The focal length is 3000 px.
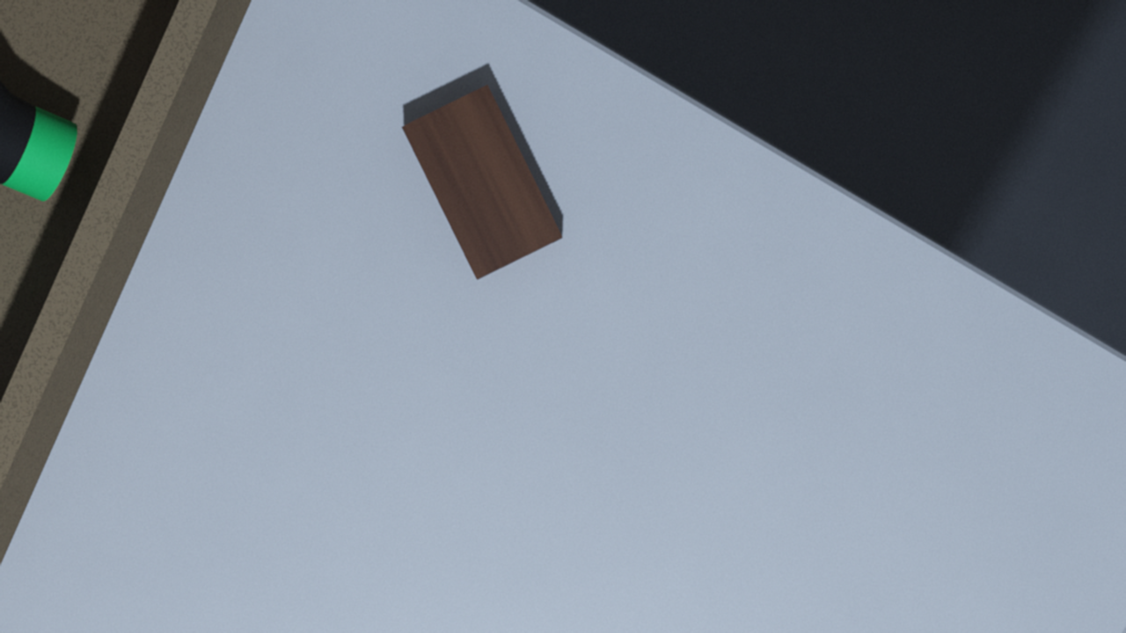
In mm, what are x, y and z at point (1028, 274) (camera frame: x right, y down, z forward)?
(311, -28, 2005)

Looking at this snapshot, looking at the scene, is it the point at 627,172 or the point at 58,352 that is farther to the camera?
the point at 627,172

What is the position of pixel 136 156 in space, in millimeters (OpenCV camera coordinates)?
(-143, -54, 1005)

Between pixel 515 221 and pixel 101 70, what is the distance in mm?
159

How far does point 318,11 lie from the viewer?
1.080 m

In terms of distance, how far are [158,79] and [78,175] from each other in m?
0.086

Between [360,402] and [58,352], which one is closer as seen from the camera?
[58,352]

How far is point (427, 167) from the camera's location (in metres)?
1.062

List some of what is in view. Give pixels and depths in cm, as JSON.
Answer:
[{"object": "block", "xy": [482, 182], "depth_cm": 106.2}]

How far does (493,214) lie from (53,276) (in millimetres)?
161

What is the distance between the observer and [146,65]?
3.533 ft

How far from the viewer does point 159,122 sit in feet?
3.297

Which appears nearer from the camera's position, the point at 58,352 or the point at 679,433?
the point at 58,352

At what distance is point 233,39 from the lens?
107.8 cm

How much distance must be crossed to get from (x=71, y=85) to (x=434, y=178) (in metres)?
0.136

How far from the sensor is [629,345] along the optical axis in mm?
1080

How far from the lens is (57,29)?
1077 mm

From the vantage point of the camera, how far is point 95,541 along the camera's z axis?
1079 mm
